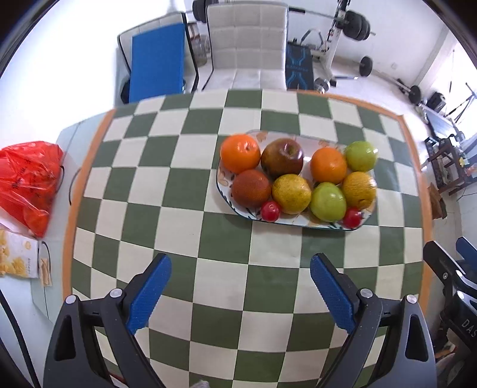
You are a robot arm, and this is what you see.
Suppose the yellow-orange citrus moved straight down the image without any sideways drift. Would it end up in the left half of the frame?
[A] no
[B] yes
[A] no

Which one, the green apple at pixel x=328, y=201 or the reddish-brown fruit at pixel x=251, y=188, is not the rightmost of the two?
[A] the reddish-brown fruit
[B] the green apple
[A] the reddish-brown fruit

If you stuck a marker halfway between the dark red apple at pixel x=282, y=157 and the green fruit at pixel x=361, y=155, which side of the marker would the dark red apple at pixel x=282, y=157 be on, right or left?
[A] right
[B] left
[B] left

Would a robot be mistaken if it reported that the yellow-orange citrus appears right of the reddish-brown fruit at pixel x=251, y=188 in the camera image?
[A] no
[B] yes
[A] no

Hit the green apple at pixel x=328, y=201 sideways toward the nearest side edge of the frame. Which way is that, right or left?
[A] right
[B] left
[A] right

